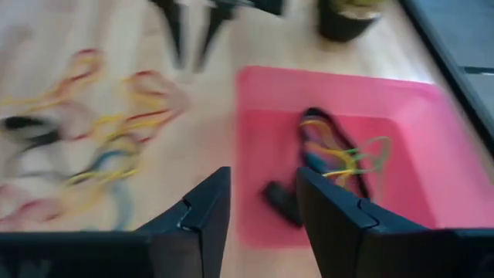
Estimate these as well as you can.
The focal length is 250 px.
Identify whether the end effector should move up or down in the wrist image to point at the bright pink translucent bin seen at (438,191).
down

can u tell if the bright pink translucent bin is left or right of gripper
right

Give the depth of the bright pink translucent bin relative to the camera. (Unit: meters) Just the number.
0.295

